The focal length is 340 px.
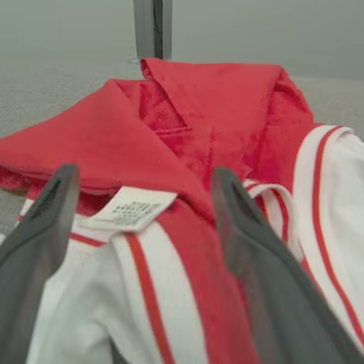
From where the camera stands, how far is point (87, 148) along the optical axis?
186mm

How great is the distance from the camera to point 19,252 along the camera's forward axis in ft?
0.24

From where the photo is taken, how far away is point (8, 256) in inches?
2.83

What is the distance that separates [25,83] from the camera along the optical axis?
1.049 feet

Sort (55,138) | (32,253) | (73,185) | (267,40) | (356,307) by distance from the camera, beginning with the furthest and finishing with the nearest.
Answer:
(267,40)
(55,138)
(356,307)
(73,185)
(32,253)

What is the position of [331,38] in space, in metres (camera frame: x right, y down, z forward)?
(0.249, -0.241, 0.573)

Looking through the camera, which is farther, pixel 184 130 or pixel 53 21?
pixel 53 21

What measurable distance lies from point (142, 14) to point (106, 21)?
0.230 feet

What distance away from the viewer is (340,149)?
193 mm

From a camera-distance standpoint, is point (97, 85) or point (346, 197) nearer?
point (346, 197)

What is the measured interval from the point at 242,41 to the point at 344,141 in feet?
1.53

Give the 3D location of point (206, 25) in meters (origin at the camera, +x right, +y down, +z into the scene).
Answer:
(0.044, -0.280, 0.595)

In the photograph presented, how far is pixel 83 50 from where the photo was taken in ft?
2.11

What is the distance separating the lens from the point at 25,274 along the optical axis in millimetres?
70

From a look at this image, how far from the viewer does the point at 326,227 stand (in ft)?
0.59

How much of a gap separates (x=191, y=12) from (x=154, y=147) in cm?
50.0

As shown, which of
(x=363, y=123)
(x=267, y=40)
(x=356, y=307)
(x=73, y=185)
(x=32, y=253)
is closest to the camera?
(x=32, y=253)

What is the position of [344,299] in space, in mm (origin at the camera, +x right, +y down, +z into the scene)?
(72, 52, 160)

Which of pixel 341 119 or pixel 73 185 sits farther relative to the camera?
pixel 341 119

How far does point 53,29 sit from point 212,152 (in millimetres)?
577

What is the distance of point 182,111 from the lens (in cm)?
22.5

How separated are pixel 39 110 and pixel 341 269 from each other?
0.797ft
